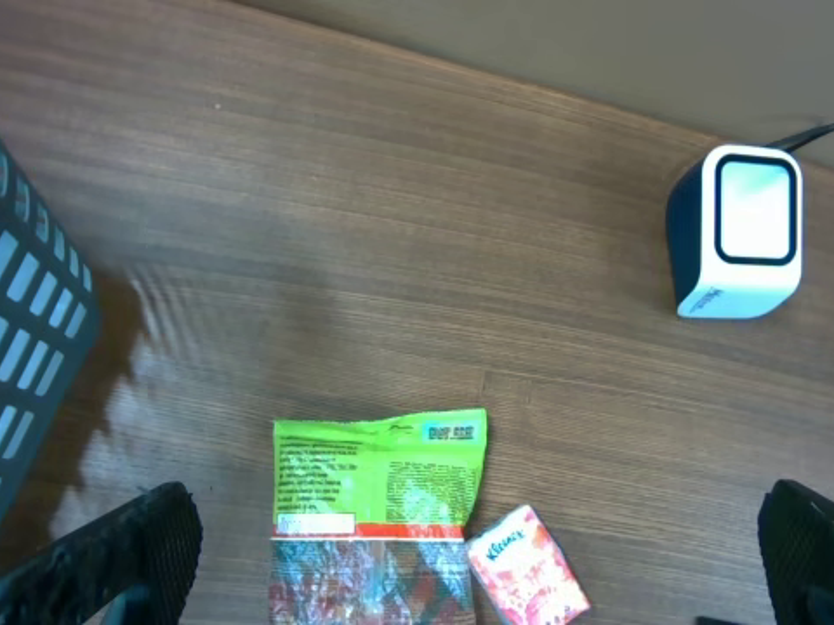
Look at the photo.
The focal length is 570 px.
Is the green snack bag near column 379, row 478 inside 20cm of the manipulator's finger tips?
No.
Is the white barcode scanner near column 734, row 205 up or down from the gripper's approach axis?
Down.
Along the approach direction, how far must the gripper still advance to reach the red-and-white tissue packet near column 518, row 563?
17.8cm.
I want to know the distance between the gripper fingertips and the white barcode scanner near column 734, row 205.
40.3cm.
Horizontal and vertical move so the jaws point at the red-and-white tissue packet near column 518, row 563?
Right: 2.5cm / down: 22.4cm.
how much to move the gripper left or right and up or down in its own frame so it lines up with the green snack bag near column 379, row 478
Left: 6.4cm / down: 18.2cm.
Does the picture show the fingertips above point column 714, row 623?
Yes.
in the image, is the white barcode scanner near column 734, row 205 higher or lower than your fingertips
Higher.
